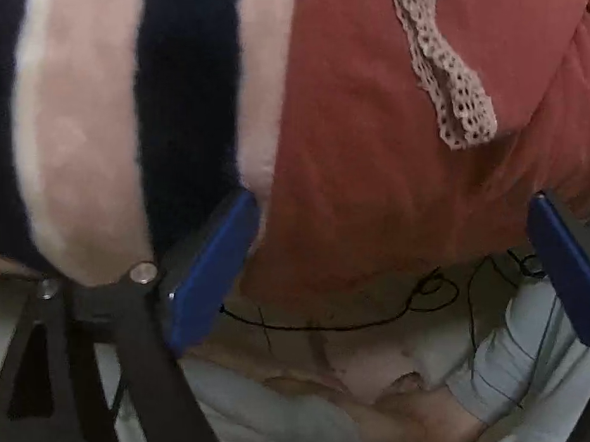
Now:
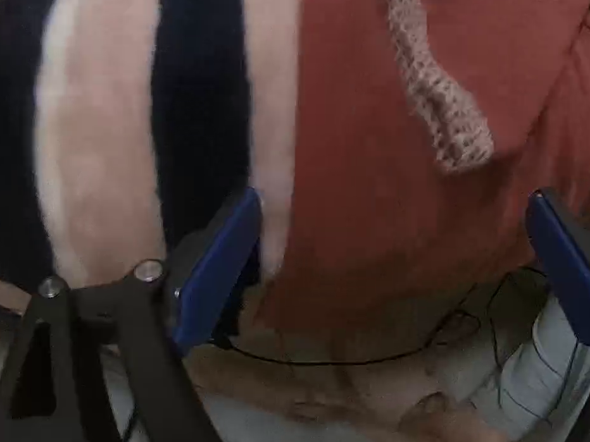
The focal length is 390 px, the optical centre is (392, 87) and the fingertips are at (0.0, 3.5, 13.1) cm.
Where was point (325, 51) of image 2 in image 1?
[323, 17]
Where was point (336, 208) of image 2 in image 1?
[329, 183]
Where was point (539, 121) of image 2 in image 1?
[542, 102]
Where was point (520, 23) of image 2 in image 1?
[525, 2]
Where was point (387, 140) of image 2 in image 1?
[389, 111]
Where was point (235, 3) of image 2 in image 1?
out of view
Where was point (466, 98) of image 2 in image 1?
[470, 76]
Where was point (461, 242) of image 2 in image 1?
[454, 222]
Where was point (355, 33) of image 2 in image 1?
[356, 0]
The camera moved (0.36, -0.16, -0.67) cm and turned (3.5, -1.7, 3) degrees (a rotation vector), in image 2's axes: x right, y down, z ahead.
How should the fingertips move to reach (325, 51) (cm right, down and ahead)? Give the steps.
In image 1: (323, 17)
Lens distortion: small
With the camera's turn undone = (323, 17) rotated by (-3.5, 1.7, -3) degrees = (333, 45)
Parallax in x = 333 - 325 = 8 px, too small to triangulate
Depth ~ 12.9 cm
Right of the camera = (x - centre x) * depth / focal length = (325 - 392) * 12.9 / 390 = -2.2 cm
Down from the camera = (y - centre y) * depth / focal length = (51 - 87) * 12.9 / 390 = -1.2 cm
From the fingertips = (right, down, depth) - fingertips = (-2.2, -1.2, 12.9) - (0.0, 3.5, 13.1) = (-2.2, -4.7, -0.2) cm
Between the fingers? no
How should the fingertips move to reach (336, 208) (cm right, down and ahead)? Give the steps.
In image 1: (329, 183)
Lens distortion: small
With the camera's turn undone = (329, 183) rotated by (-3.5, 1.7, -3) degrees = (346, 211)
Parallax in x = 346 - 336 = 10 px
Pixels from centre = 346 - 392 = -46 px
Depth = (focal length * move right - pixels from centre * move ahead) / parallax = (390 * 0.36 - (-46) * (-0.67)) / 10 = (140.4 - 30.82) / 10 = 109.58 / 10 = 11.0 cm
Right of the camera = (x - centre x) * depth / focal length = (336 - 392) * 11.0 / 390 = -1.6 cm
Down from the camera = (y - centre y) * depth / focal length = (208 - 87) * 11.0 / 390 = 3.4 cm
From the fingertips = (right, down, depth) - fingertips = (-1.6, 3.4, 11.0) - (0.0, 3.5, 13.1) = (-1.6, -0.1, -2.1) cm
Between the fingers? yes
